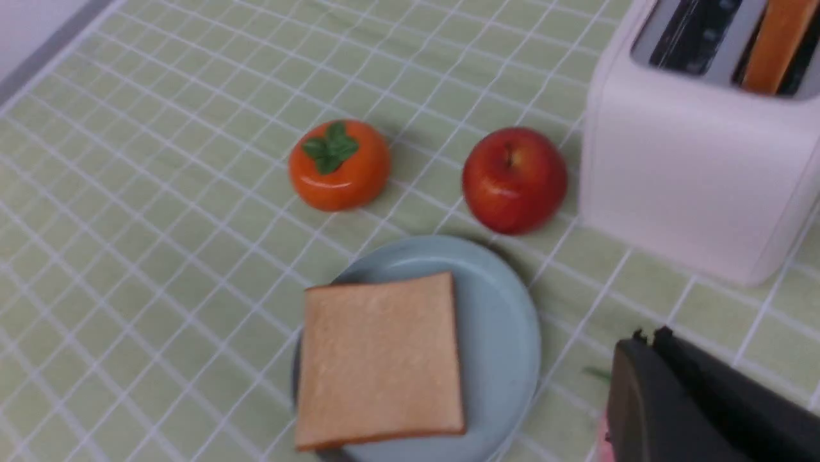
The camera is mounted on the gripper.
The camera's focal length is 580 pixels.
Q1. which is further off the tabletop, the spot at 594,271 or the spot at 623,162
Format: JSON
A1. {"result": "spot at 623,162"}

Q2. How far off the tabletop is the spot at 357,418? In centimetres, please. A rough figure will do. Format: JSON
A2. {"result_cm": 3}

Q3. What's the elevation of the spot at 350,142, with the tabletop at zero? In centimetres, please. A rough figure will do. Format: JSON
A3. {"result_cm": 6}

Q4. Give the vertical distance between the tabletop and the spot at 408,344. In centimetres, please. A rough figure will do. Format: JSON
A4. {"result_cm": 3}

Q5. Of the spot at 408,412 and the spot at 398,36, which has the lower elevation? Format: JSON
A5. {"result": "spot at 398,36"}

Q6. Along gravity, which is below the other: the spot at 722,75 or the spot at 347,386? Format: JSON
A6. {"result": "spot at 347,386"}

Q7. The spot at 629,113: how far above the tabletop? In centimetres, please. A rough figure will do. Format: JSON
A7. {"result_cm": 15}

